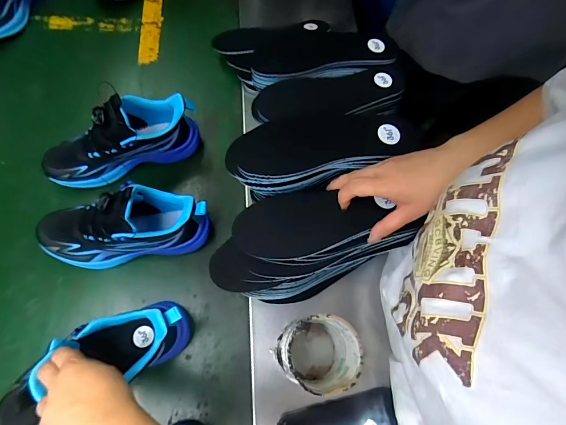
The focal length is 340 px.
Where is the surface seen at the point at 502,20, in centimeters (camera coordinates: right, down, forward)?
(38.4, -33.5, 60.2)

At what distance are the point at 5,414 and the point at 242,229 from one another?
346 millimetres

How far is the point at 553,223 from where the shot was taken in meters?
0.21

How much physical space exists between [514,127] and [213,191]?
42.3cm

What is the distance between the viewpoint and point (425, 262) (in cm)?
28.1

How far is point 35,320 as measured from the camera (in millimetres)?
485

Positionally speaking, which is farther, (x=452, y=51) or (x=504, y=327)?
(x=452, y=51)

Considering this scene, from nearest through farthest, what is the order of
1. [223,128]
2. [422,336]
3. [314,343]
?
[422,336], [314,343], [223,128]

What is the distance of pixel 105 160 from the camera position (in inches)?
20.14

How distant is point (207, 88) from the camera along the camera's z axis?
2.170ft

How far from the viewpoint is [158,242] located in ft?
1.55

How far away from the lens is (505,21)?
0.60 meters

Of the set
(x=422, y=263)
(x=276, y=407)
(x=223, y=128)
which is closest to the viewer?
(x=422, y=263)

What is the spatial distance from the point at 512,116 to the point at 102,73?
681mm

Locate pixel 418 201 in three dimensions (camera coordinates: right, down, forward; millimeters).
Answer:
(136, -11, 345)

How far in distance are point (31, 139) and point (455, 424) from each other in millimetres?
725

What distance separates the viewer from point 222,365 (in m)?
0.48

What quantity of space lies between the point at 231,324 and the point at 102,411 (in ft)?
0.73

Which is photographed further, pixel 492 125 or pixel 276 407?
pixel 276 407

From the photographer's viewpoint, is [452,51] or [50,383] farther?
[452,51]

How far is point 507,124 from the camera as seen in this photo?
33.2 cm

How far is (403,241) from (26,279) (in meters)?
0.54

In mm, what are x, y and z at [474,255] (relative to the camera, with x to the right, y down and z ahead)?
(131, 30, 236)
